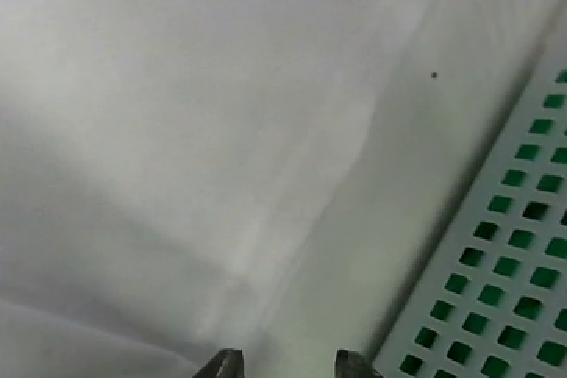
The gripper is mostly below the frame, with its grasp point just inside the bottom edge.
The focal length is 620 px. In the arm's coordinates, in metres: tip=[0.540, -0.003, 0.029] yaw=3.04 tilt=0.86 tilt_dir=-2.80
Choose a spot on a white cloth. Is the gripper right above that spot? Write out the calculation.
White cloth: pixel (82, 122)
Spot straight below the gripper: (220, 323)
Gap right in the picture: about -0.029 m
Gap up in the picture: about 0.060 m
Picture right, in the arm's axes = (cos(yaw), sin(yaw)) = (cos(3.04), sin(3.04)) = (-0.995, 0.101)
Picture up, in the arm's axes = (-sin(yaw), cos(yaw)) = (-0.101, -0.995)
Move = gap right * picture right + gap up * picture up = -0.029 * (-0.995, 0.101) + 0.060 * (-0.101, -0.995) = (0.023, -0.063) m
Target = tip + move = (0.540, -0.003) + (0.023, -0.063) = (0.563, -0.066) m
Length of the move = sqrt(0.023^2 + (-0.063)^2) = 0.067 m
Lined up (within 0.02 m)? 0.067 >= 0.02, so no
